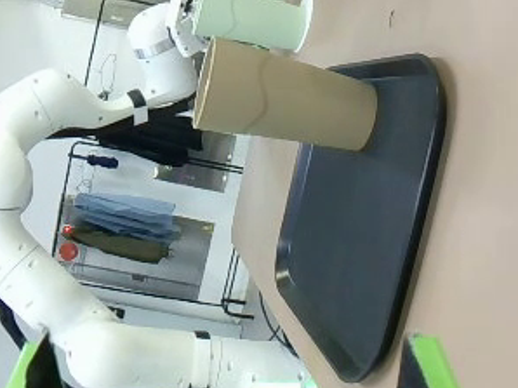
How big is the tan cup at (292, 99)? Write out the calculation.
Actual size ≈ 16.0 cm
Edges: (200, 81), (374, 116)
Size in the image = √((374 - 200)² + (116 - 81)²) = 177 px
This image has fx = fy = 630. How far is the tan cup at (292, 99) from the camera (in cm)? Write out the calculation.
Depth = focal length × actual size / size in the image = 630 × 16.0 / 177 = 56.9 cm
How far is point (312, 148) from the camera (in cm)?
72.8
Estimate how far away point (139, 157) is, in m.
4.278
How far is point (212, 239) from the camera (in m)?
4.394
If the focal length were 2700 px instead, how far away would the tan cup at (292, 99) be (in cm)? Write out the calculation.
Depth = focal length × actual size / size in the image = 2700 × 16.0 / 177 = 244.1 cm
